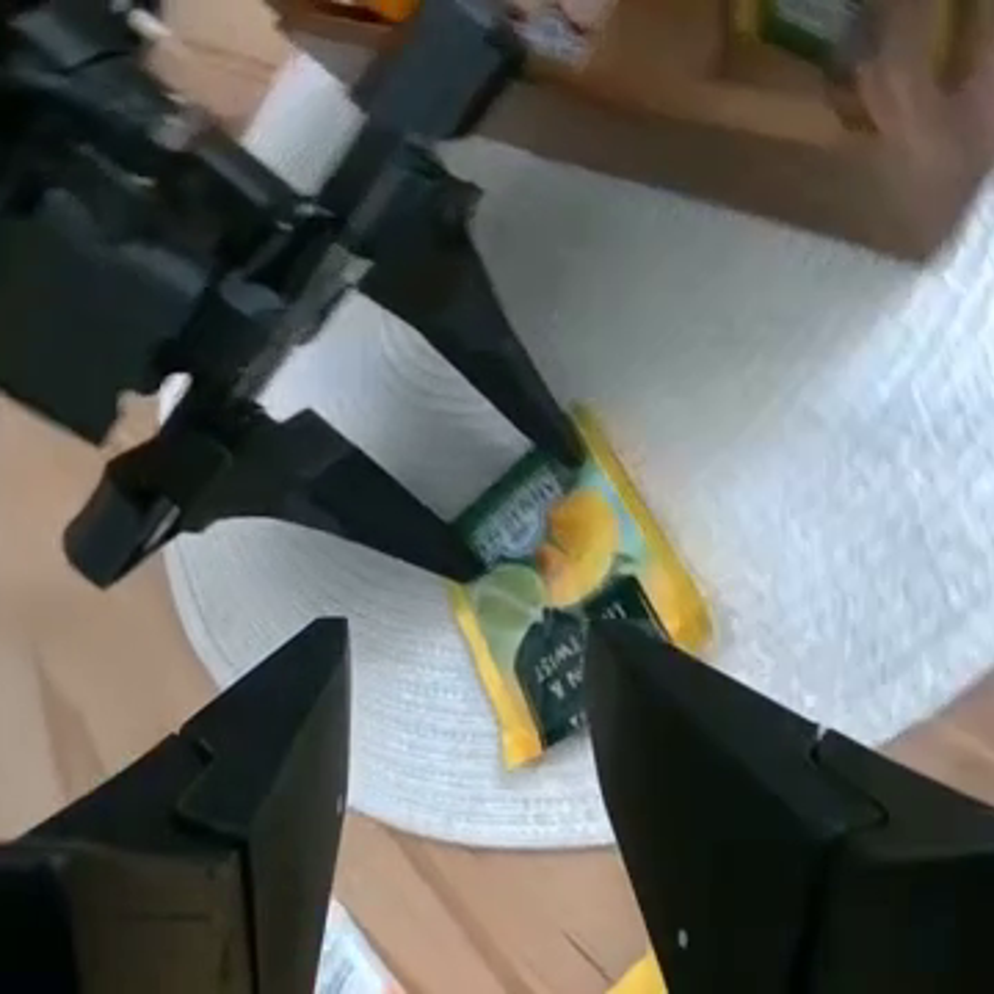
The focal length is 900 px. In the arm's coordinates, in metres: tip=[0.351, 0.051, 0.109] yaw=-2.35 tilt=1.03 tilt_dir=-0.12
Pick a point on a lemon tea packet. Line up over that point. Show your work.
Lemon tea packet: pixel (561, 534)
Going straight down, the gripper lands at: (844, 736)
Gap right in the picture ≈ -0.059 m
Gap up in the picture ≈ 0.057 m
Picture right, in the arm's axes = (cos(yaw), sin(yaw)) = (cos(-2.35), sin(-2.35)) = (-0.703, -0.711)
Picture up, in the arm's axes = (-sin(yaw), cos(yaw)) = (0.711, -0.703)
Move = gap right · picture right + gap up · picture up = -0.059 · (-0.703, -0.711) + 0.057 · (0.711, -0.703) = (0.082, 0.002) m
Goal = tip + move = (0.351, 0.051) + (0.082, 0.002) = (0.433, 0.053) m
Length of the move = √(0.082² + 0.002²) = 0.082 m
Lined up before moving (within 0.02 m)? 0.082 ≥ 0.02, so no
